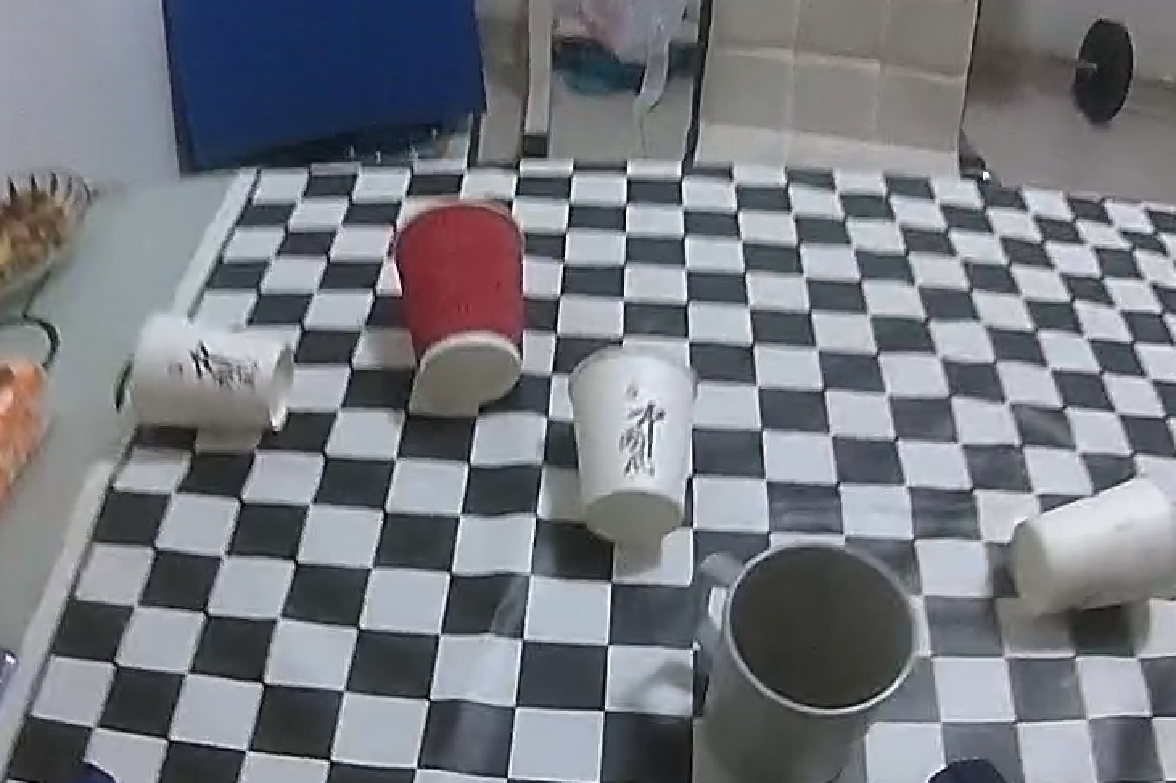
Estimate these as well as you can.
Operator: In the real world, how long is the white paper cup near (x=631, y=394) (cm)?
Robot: 11.3 cm
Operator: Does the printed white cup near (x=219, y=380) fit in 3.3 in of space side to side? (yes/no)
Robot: yes
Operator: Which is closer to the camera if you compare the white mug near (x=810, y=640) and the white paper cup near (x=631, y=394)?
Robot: the white mug
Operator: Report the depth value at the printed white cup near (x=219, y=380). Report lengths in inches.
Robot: 23.2 in
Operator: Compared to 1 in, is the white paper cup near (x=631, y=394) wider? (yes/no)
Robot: yes
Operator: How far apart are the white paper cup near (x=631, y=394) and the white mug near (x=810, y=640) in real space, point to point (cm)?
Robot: 17.4 cm
